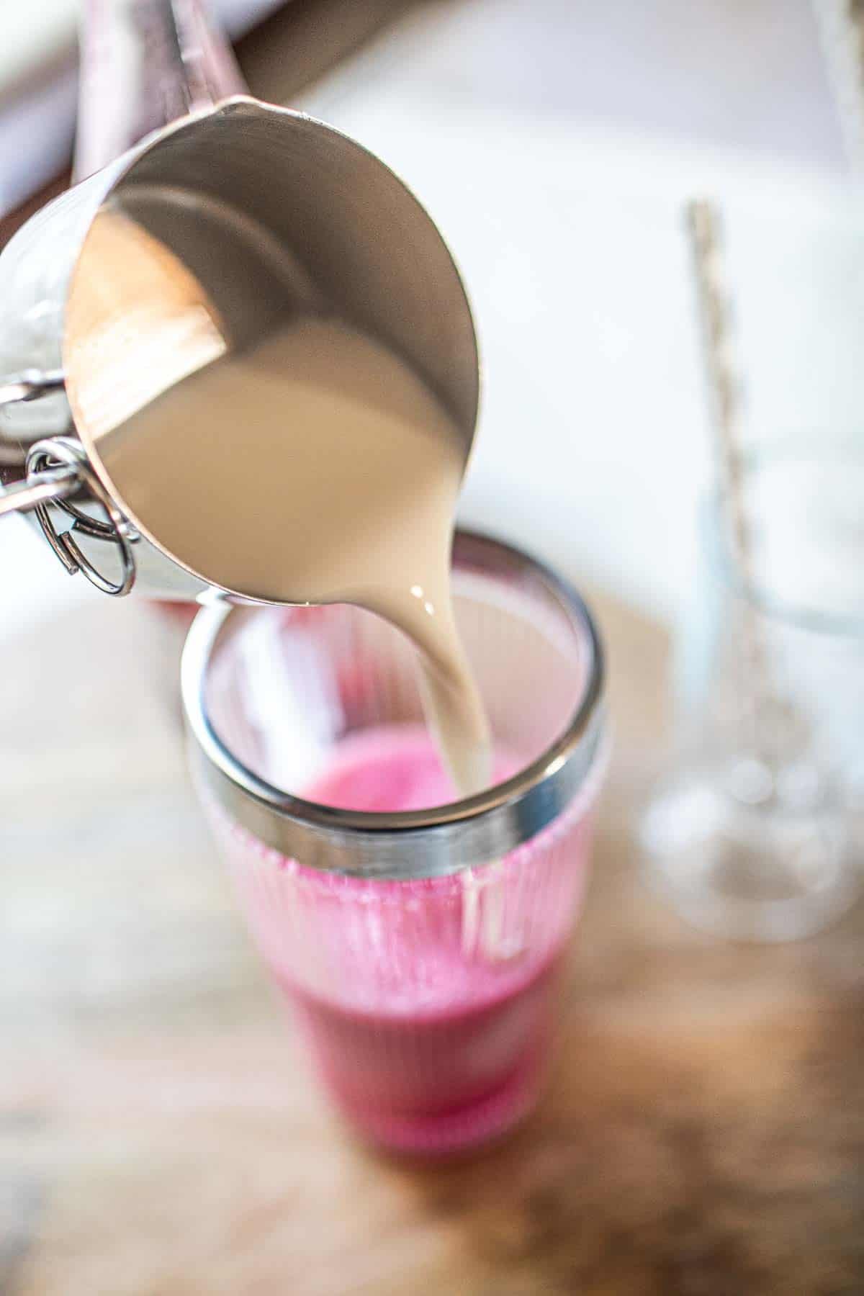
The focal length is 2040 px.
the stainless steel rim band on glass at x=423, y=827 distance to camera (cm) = 39.0
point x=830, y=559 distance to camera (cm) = 53.6
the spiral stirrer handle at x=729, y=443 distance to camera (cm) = 46.4
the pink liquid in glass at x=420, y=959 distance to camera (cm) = 43.0
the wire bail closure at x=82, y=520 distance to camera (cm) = 35.5
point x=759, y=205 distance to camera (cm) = 57.8
